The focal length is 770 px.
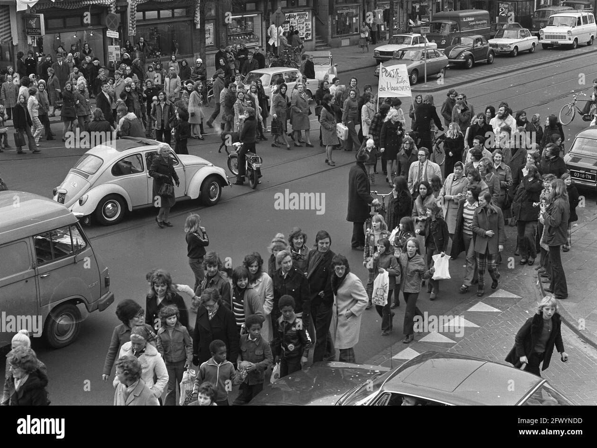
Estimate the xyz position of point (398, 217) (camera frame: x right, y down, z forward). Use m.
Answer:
(1.71, -0.11, 13.15)

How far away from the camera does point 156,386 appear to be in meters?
7.77

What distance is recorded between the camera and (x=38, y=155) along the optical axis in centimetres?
2070

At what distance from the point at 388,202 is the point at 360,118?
7791 millimetres

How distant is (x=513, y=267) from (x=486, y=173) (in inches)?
68.3

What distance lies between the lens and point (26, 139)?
75.7 ft

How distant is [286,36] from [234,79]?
1163 centimetres

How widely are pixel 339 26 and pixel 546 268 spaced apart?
3503cm

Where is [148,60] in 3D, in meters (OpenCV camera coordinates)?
(-6.69, -7.29, 34.42)

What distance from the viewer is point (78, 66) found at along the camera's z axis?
28.9 meters

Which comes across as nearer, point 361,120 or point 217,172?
point 217,172

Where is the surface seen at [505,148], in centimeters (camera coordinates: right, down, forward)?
(422, -154, 1570)

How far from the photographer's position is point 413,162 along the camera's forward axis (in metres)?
15.0

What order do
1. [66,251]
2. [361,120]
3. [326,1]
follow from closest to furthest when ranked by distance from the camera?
[66,251], [361,120], [326,1]

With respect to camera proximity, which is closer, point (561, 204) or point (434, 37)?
point (561, 204)

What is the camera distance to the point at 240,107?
819 inches

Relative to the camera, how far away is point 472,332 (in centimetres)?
1119

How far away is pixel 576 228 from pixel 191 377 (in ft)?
33.9

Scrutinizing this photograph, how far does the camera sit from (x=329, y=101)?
2031 centimetres

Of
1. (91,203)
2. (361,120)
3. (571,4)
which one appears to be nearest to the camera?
(91,203)

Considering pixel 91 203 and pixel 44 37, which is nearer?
pixel 91 203

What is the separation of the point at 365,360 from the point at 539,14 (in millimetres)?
45166

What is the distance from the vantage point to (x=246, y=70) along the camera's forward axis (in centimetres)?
3228
